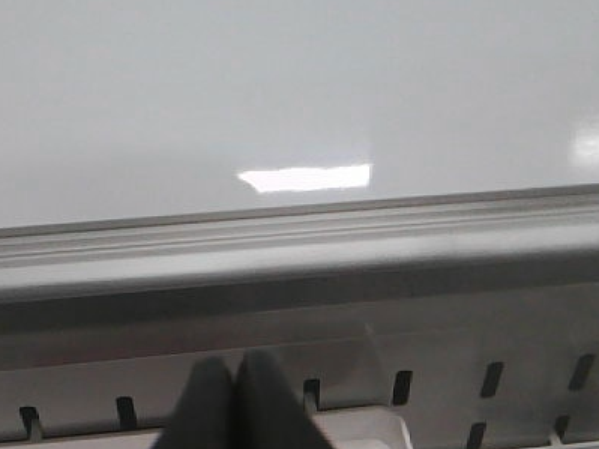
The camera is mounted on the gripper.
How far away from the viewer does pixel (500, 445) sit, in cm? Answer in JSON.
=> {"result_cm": 37.0}
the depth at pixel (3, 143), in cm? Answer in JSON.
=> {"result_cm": 20.2}
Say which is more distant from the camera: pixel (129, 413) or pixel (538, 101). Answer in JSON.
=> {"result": "pixel (129, 413)"}
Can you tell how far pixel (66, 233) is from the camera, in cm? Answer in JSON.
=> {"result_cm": 20.5}
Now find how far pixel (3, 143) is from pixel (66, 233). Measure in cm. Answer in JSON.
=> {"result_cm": 3.1}
